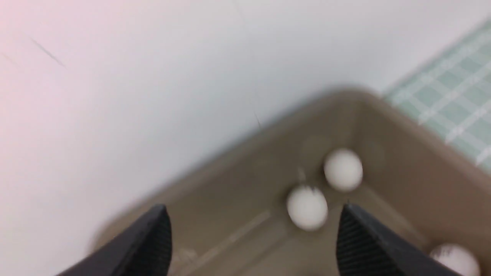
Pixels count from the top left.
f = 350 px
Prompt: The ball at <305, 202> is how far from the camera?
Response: Approx. 334 millimeters.

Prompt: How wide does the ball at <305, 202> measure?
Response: Approx. 40 millimeters.

